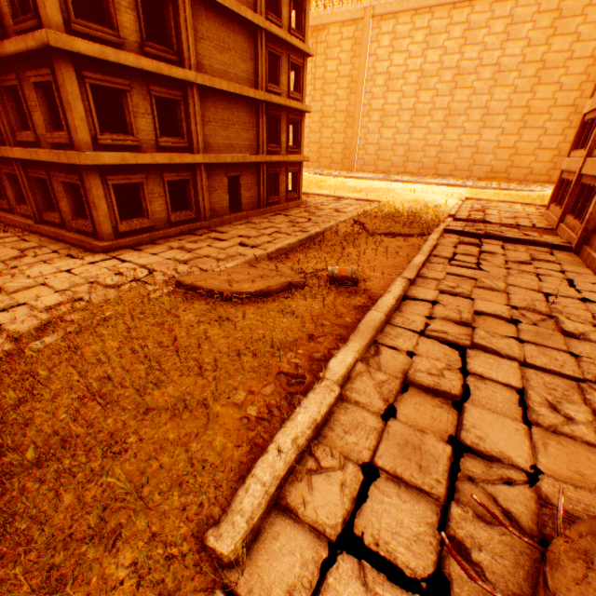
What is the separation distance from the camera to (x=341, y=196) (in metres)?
27.1

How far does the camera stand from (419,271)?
9.31 metres

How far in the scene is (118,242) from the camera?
11570 mm

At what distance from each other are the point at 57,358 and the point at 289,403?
428 cm

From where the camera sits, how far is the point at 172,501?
2.83 metres

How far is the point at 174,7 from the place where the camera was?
11555 mm

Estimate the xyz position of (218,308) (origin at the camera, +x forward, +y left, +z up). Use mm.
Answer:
(6578, 1758, -236)

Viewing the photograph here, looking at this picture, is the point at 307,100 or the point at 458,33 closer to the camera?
the point at 458,33

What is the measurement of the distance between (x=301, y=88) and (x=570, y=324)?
20.3 metres

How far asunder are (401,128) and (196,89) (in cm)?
3443

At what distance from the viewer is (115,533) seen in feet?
8.99

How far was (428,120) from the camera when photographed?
37406 mm

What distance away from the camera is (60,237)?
12586 millimetres

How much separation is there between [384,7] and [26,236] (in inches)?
1759

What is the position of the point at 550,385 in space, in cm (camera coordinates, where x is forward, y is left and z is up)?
(487, -413, -142)

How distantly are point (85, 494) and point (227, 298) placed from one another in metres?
4.42

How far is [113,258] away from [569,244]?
18.5m

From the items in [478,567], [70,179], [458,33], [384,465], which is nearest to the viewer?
[478,567]

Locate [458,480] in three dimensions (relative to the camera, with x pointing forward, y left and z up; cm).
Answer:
(336, -181, -206)

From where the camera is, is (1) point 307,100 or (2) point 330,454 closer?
(2) point 330,454

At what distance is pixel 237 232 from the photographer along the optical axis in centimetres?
1479

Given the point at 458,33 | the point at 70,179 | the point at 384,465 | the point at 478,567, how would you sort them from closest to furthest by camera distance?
the point at 478,567
the point at 384,465
the point at 70,179
the point at 458,33
